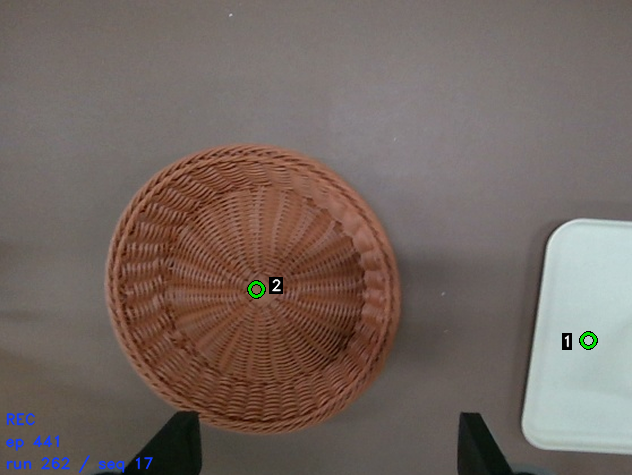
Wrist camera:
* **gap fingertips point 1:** 41.7 cm.
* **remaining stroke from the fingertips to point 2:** 31.3 cm.
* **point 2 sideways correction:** Left: 10.3 cm.
